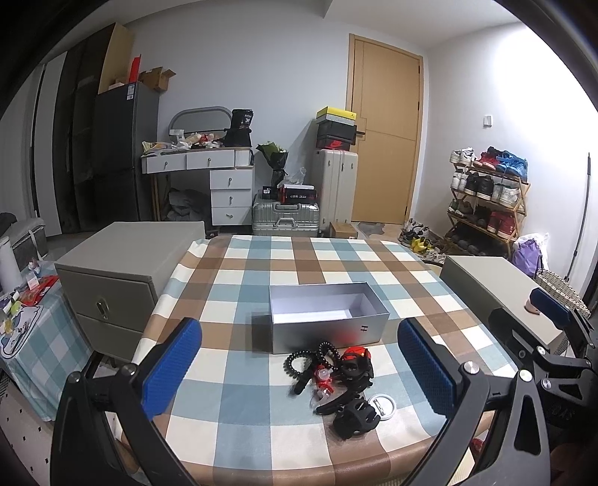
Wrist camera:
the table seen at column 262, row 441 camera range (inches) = 7.7
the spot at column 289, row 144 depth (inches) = 79.8
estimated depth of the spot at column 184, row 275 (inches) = 19.5
